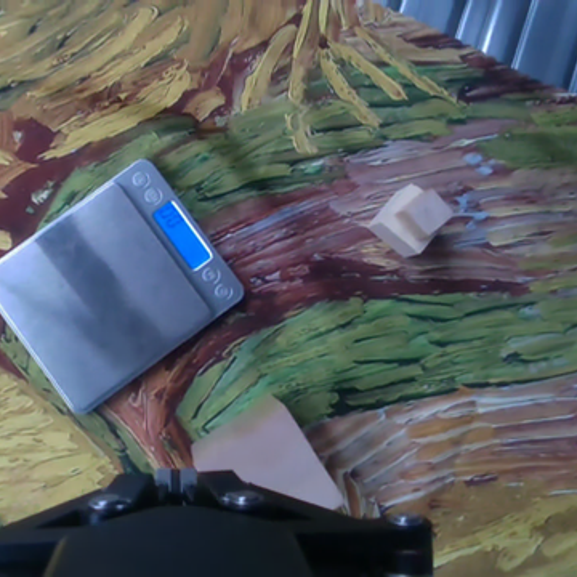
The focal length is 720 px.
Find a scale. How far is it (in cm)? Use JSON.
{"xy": [114, 282], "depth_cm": 43.0}
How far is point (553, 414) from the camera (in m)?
0.442
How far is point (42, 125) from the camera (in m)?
0.445
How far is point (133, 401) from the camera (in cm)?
43.8
